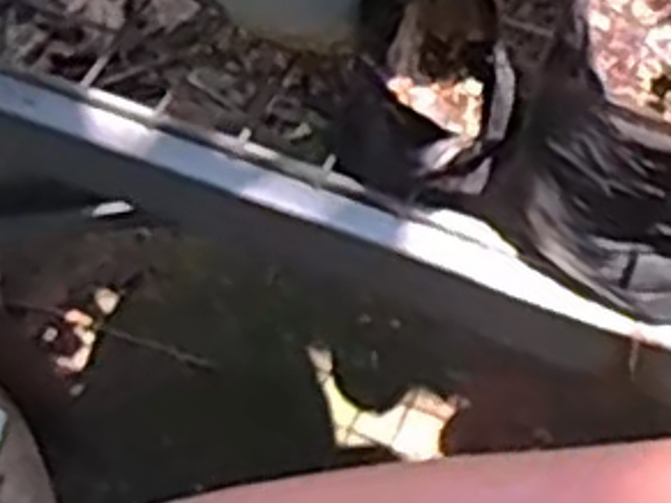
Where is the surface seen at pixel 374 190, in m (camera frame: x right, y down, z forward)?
(0.021, -0.032, 0.682)

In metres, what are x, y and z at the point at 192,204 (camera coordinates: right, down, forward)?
(-0.160, -0.054, 1.477)

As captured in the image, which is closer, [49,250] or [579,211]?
[579,211]

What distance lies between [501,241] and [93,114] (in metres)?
0.236

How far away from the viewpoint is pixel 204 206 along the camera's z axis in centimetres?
148.5

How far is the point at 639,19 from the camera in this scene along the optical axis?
568 mm

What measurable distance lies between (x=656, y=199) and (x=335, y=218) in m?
0.189

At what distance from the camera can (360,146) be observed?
0.673 meters

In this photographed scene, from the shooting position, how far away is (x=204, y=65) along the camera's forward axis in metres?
1.658

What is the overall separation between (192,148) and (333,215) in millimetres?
87

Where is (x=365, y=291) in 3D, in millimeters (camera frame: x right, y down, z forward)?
(34, 45, 1476)

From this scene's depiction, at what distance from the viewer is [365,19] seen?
0.657 meters

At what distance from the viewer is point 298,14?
665 mm

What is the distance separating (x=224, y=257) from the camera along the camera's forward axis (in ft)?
4.894

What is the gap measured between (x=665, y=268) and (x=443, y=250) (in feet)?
0.411

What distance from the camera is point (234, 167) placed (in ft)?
2.307

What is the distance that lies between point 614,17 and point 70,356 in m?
1.065

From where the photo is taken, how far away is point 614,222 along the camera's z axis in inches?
23.16

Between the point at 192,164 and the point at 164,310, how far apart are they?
0.817 meters
